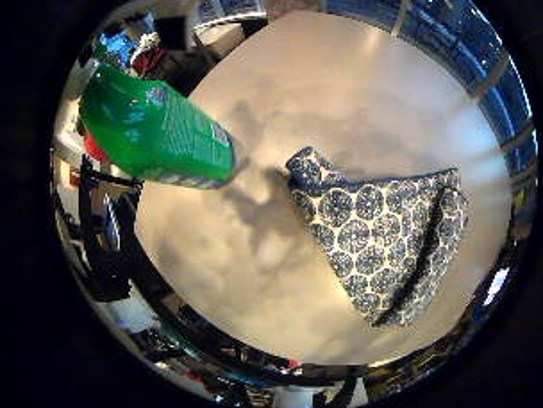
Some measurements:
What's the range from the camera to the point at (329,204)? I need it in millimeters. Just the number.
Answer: 139
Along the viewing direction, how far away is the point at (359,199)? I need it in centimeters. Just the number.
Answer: 13.4
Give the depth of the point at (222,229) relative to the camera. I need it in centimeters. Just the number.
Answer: 21.0
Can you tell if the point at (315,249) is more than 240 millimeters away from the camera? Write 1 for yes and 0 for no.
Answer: 0
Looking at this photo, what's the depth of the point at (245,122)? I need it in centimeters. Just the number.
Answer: 19.9
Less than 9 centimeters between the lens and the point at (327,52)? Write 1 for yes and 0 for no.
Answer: 0
